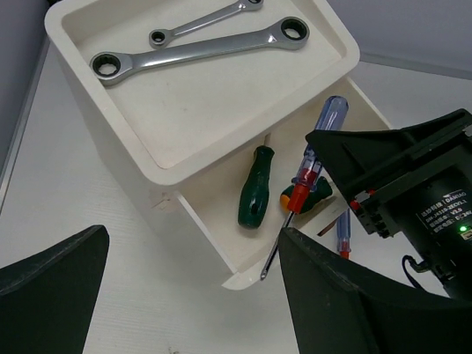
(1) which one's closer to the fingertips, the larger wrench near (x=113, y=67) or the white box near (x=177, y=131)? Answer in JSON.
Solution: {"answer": "white box"}
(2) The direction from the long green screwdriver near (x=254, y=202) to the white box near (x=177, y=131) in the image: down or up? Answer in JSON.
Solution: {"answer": "up"}
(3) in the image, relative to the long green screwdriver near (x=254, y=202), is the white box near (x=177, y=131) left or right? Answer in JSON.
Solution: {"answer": "left"}
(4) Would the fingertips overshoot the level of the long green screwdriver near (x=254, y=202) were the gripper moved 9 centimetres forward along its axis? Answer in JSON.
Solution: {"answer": false}
